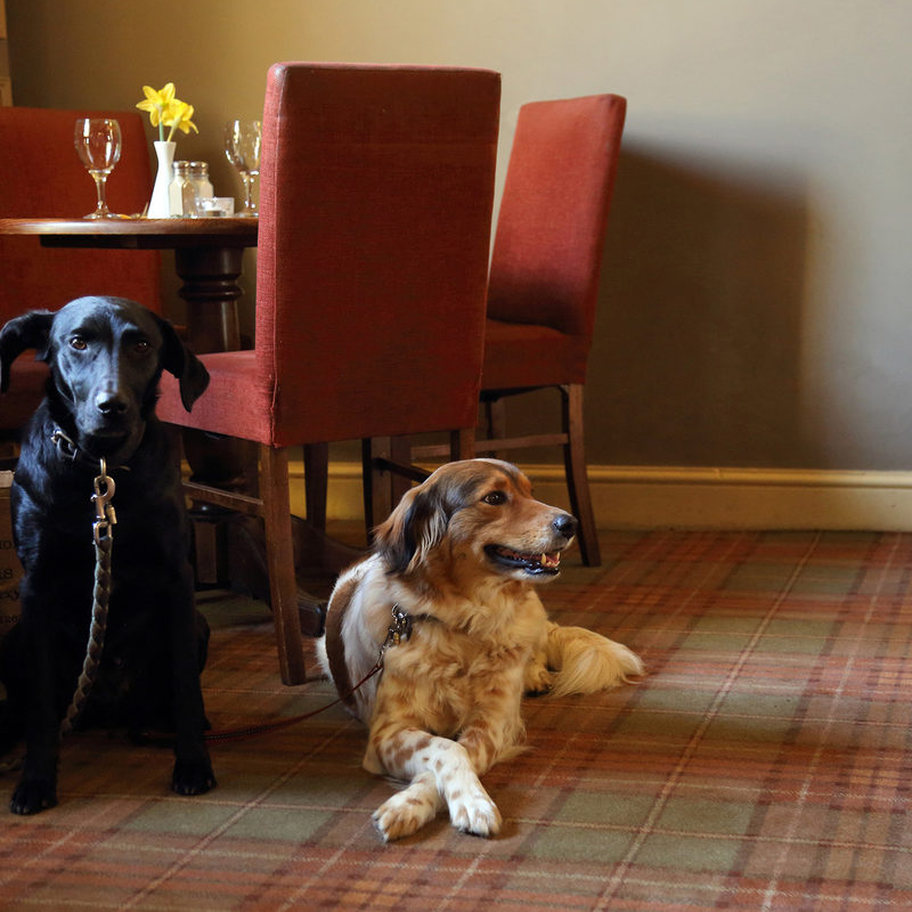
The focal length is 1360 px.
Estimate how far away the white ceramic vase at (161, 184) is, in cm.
316.0
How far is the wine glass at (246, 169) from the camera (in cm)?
330.3
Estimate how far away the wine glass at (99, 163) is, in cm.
289.8
